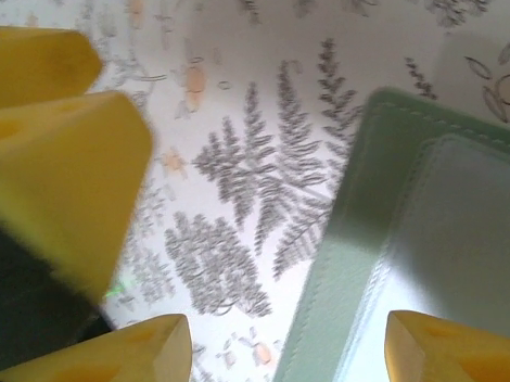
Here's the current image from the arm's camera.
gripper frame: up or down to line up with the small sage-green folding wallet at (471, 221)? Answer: Go up.
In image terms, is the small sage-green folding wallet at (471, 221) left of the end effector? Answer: nope
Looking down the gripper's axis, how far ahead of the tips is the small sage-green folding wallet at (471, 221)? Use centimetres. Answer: Around 1.2 centimetres to go.
